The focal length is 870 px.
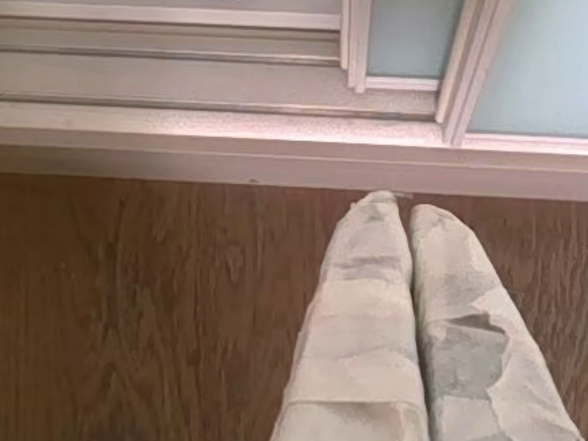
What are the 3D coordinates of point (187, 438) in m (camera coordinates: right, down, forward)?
(-0.078, 0.162, 0.642)

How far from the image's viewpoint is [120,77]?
0.66 meters

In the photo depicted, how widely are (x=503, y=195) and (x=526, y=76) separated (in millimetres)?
173

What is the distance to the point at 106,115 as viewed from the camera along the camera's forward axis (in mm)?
653

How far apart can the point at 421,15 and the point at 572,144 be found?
0.509 feet

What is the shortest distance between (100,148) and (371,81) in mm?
210

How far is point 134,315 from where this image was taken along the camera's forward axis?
672 millimetres

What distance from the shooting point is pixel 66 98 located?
0.66 meters

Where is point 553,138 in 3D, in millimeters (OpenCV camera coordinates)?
(183, -57, 612)

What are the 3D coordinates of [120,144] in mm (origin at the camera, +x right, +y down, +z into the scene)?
(-128, -56, 666)

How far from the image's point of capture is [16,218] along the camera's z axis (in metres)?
0.70

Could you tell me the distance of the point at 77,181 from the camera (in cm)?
70.8

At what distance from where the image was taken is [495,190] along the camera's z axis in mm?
683

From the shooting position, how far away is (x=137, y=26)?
2.208 feet

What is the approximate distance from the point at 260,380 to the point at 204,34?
0.864ft

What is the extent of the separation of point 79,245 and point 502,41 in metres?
0.37

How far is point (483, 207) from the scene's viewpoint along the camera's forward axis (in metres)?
0.69
